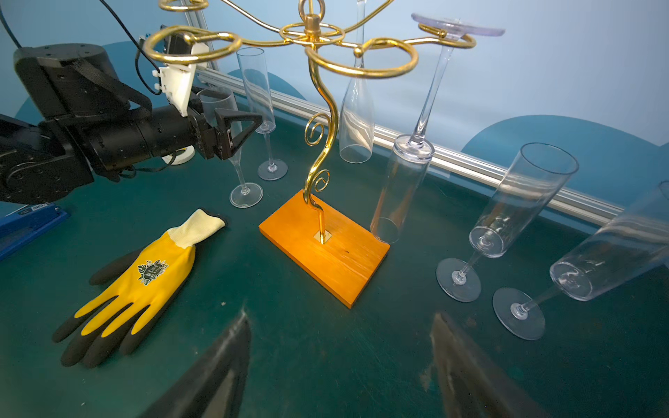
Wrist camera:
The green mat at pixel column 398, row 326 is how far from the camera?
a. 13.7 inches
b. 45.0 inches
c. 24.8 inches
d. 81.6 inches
a. 13.7 inches

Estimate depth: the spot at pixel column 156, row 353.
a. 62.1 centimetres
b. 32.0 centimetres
b. 32.0 centimetres

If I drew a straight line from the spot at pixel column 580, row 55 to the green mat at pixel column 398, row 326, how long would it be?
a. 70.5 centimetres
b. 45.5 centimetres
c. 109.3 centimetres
b. 45.5 centimetres

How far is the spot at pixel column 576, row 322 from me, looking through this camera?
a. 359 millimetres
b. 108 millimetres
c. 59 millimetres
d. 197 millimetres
a. 359 millimetres

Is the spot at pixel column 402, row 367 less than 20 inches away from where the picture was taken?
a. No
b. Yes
b. Yes

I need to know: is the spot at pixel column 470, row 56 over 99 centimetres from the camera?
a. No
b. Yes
a. No

